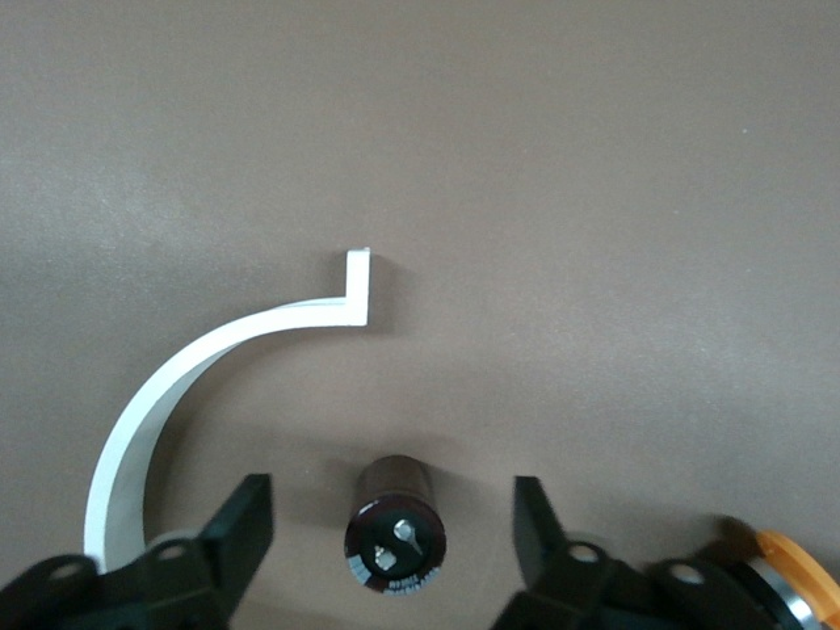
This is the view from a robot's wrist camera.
<question>Sorting the capacitor and the white curved strip by pixel x in ascending order, which comes first, the white curved strip or the capacitor?</question>
<answer>The white curved strip</answer>
<question>If the white curved strip and the capacitor were both pushed leftward across the camera's view, which of the white curved strip or the capacitor would be in the lead?</question>
<answer>The white curved strip</answer>
